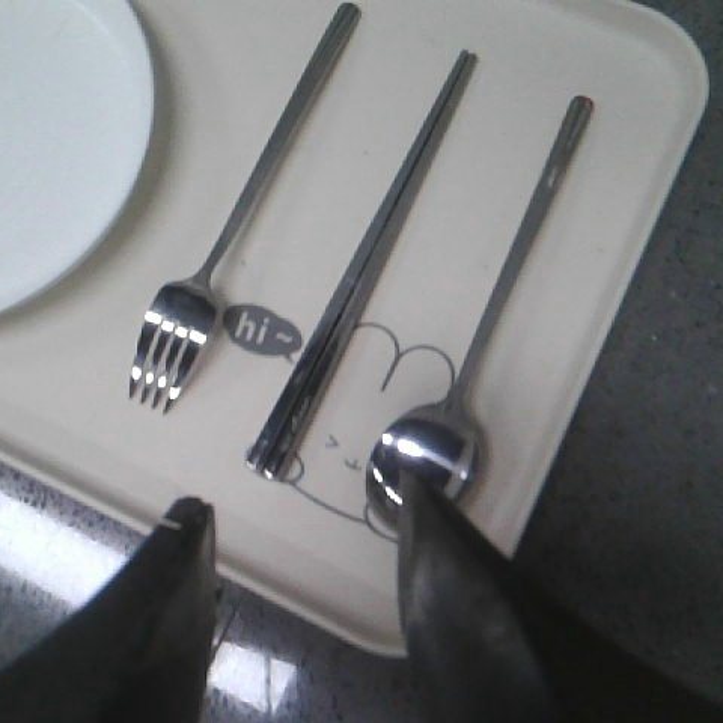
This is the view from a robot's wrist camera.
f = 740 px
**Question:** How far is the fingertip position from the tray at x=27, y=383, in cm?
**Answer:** approx. 19 centimetres

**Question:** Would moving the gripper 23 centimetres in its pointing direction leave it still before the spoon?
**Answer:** no

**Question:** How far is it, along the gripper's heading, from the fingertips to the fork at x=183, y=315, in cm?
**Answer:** approx. 16 centimetres

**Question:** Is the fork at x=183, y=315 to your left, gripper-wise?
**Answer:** yes

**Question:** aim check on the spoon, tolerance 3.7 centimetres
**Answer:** no

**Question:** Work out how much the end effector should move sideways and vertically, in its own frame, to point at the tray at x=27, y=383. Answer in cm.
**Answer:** 10 centimetres to the left, 4 centimetres down

